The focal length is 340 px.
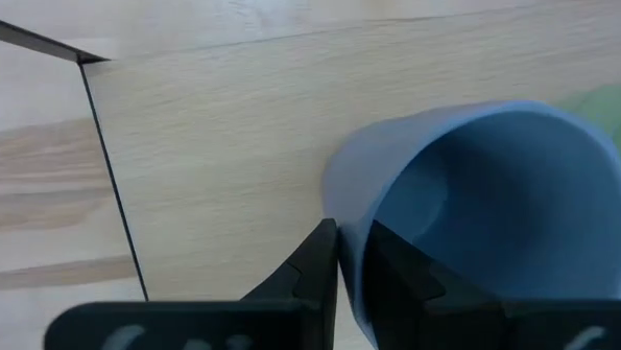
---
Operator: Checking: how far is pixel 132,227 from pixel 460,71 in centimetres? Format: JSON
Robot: {"answer_cm": 23.3}
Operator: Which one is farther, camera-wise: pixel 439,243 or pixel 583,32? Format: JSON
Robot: {"answer": "pixel 583,32"}
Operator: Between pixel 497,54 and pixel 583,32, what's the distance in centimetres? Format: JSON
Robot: {"answer_cm": 6.7}
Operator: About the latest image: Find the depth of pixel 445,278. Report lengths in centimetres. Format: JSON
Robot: {"answer_cm": 6.6}
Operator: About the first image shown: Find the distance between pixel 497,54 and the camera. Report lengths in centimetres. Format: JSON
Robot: {"answer_cm": 22.4}
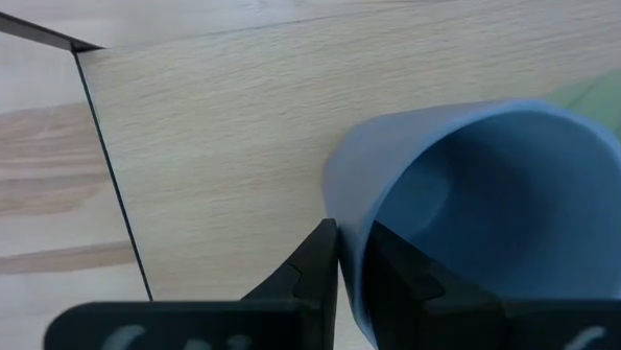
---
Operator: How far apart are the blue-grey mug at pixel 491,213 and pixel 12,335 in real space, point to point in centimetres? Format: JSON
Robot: {"answer_cm": 28.8}
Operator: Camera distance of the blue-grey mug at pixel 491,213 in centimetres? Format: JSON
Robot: {"answer_cm": 14.6}
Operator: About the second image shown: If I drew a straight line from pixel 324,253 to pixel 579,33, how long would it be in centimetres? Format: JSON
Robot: {"answer_cm": 25.8}
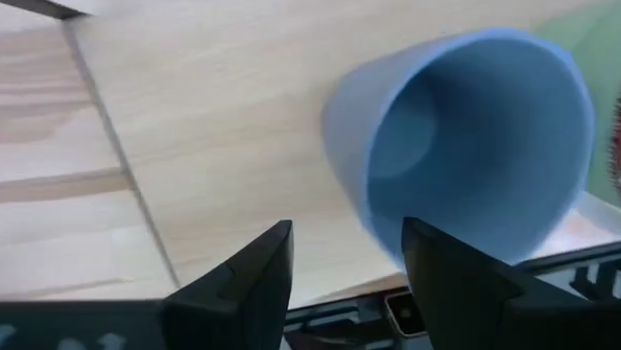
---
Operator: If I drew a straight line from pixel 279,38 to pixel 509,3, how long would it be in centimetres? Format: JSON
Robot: {"answer_cm": 17.1}
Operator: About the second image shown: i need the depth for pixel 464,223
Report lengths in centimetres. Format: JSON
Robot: {"answer_cm": 15.6}
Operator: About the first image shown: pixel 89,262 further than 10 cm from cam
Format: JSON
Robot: {"answer": true}
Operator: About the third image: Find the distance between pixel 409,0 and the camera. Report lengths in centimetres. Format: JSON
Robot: {"answer_cm": 22.7}
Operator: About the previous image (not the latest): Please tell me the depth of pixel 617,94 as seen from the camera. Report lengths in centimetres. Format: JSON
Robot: {"answer_cm": 23.9}
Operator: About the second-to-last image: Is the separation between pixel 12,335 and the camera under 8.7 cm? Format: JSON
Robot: {"answer": false}
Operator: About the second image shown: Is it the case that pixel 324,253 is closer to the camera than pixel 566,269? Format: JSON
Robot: {"answer": true}
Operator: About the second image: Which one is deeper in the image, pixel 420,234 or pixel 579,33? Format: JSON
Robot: {"answer": "pixel 579,33"}
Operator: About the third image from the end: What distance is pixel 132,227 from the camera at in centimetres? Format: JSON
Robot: {"answer_cm": 20.9}
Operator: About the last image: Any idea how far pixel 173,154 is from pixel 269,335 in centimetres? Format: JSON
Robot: {"answer_cm": 17.9}
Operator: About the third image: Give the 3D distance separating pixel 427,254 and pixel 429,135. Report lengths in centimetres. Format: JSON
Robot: {"answer_cm": 14.9}
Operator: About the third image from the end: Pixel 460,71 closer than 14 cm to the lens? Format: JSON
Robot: {"answer": false}
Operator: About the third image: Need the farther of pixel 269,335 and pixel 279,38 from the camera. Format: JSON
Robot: {"answer": "pixel 279,38"}
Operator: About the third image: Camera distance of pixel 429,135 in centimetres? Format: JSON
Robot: {"answer_cm": 22.0}
